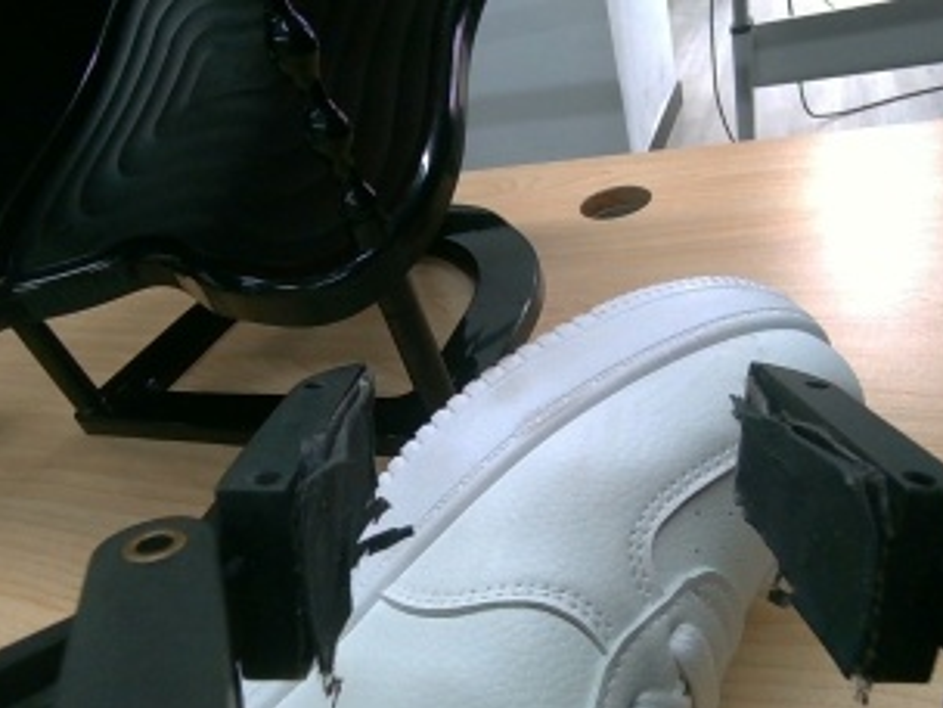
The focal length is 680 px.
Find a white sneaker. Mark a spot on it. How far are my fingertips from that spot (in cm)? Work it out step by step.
Where the fingertips would meet: pixel (551, 411), depth ≈ 11.2 cm
White sneaker: pixel (547, 622), depth ≈ 12.7 cm
Forward = object depth - fingertip depth = 12.7 - 11.2 = 1.5 cm
Right of the fingertips ≈ 0.1 cm
Down from the fingertips ≈ 4.1 cm
Distance = sqrt(forward^2 + right^2 + down^2) = sqrt(1.5^2 + 0.1^2 + 4.1^2) = 4.4 cm
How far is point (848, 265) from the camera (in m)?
0.342
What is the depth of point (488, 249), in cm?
43.4
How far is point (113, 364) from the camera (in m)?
0.472
